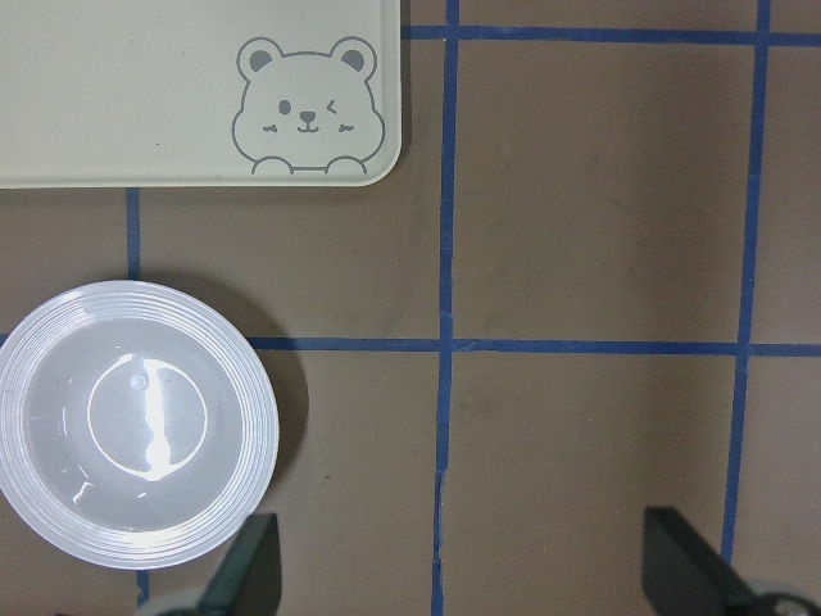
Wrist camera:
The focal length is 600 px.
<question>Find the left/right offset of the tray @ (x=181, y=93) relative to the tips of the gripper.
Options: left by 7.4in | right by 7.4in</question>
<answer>left by 7.4in</answer>
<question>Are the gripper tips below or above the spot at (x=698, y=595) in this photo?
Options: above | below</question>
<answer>above</answer>
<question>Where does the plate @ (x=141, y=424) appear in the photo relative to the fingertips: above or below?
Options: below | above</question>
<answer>above</answer>
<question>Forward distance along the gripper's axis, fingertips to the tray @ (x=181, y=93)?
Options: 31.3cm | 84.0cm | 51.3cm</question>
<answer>31.3cm</answer>
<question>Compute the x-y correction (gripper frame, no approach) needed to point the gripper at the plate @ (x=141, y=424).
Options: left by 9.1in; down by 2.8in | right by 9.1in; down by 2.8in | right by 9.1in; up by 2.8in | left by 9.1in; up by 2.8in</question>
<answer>left by 9.1in; down by 2.8in</answer>
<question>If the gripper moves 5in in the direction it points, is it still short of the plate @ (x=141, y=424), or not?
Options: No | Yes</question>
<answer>Yes</answer>
